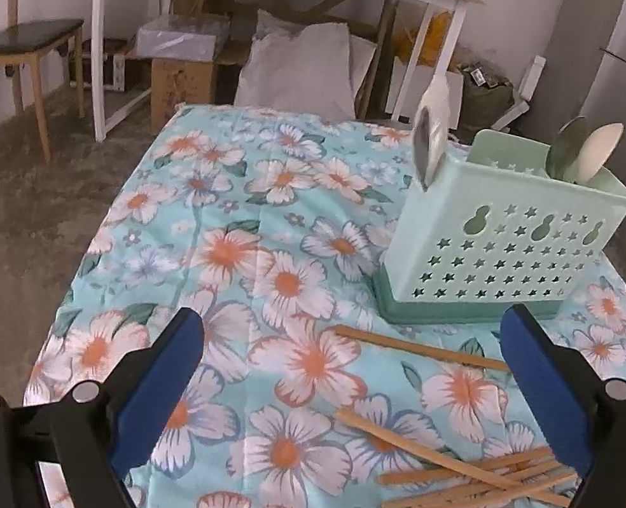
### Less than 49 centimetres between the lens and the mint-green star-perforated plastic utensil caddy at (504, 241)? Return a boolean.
True

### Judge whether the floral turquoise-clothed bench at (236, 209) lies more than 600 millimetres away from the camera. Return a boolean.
False

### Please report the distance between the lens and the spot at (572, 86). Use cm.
160.3 centimetres

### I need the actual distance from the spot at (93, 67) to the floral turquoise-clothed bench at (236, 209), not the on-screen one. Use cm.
116.4 centimetres

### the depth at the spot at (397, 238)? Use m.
0.290 metres

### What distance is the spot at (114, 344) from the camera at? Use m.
0.217 metres

